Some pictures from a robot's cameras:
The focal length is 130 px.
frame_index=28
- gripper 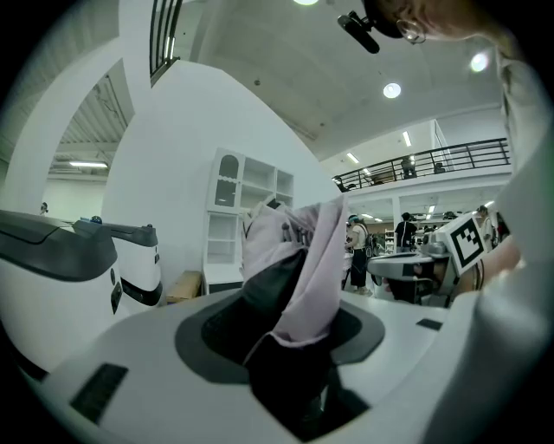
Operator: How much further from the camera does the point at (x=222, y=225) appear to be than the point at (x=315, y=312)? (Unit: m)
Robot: 1.30 m farther.
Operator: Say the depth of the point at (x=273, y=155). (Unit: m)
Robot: I'd estimate 1.80 m.
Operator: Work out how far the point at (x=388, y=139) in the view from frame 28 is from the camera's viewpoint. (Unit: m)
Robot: I'd estimate 3.70 m.
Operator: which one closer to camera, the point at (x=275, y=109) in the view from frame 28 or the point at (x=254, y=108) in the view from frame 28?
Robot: The point at (x=254, y=108) in the view from frame 28 is closer.
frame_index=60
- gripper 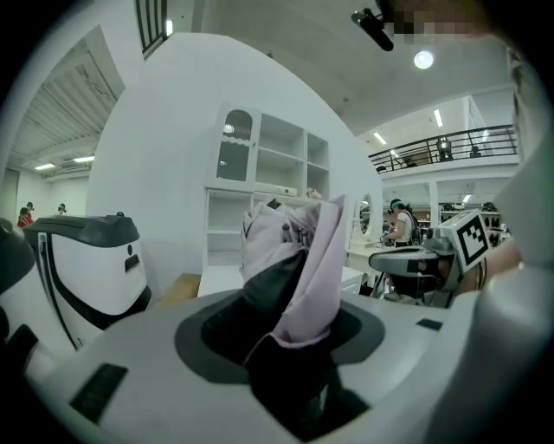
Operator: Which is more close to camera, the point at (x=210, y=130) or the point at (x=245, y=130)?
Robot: Should be the point at (x=245, y=130).
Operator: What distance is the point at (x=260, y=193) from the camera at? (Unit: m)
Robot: Around 0.83 m.
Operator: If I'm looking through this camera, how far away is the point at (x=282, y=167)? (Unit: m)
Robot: Close to 1.09 m.
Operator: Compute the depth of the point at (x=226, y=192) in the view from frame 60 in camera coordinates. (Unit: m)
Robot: Depth: 0.73 m.
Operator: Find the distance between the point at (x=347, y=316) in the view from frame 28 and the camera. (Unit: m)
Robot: I'd estimate 0.07 m.
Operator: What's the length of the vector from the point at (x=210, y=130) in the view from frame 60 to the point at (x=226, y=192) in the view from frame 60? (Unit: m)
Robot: Close to 0.65 m.
